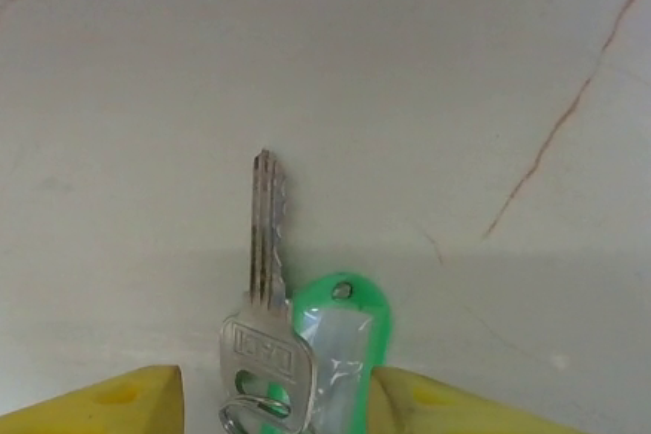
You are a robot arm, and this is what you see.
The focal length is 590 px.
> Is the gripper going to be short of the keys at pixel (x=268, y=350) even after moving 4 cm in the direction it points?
no
